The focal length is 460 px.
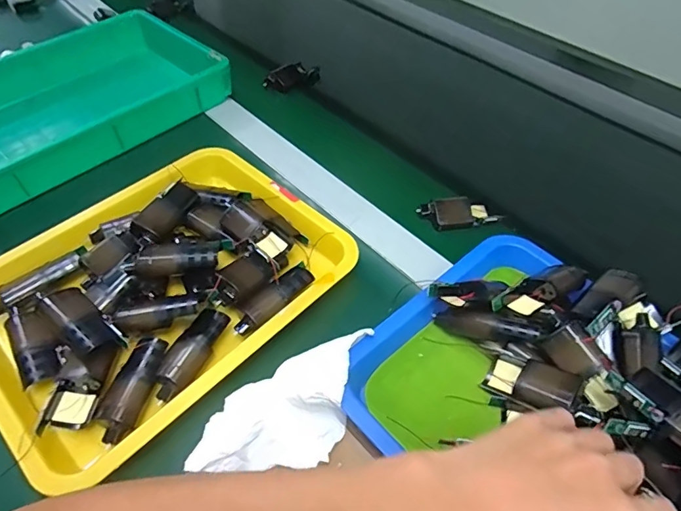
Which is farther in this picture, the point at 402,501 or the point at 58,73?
the point at 58,73

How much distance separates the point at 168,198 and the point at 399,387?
1.030 ft

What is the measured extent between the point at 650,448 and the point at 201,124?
65.1 centimetres

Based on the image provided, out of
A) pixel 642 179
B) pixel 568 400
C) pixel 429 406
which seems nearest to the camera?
pixel 568 400

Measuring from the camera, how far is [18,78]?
68.2 centimetres

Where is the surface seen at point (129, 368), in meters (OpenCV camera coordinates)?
(-0.180, 0.096, 0.392)

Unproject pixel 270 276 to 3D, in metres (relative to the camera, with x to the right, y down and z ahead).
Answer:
(-0.069, 0.021, 0.459)

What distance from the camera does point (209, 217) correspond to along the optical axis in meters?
0.51

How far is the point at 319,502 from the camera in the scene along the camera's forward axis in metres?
0.25

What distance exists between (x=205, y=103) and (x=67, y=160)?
20.0 cm

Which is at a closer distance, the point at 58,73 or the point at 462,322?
the point at 462,322

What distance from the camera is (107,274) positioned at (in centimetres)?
45.6

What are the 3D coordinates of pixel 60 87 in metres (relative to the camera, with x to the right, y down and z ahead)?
(-0.445, -0.267, 0.734)

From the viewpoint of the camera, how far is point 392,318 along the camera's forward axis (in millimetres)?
408

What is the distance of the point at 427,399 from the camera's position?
38.7cm

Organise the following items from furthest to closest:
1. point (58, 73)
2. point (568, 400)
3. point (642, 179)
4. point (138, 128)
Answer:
1. point (642, 179)
2. point (58, 73)
3. point (138, 128)
4. point (568, 400)

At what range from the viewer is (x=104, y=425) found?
0.36 meters

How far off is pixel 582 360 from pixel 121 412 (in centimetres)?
37.0

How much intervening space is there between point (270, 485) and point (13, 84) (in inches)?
28.54

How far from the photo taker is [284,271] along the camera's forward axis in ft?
1.56

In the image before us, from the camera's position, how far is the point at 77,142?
55.4cm

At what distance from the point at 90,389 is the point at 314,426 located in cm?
19.1
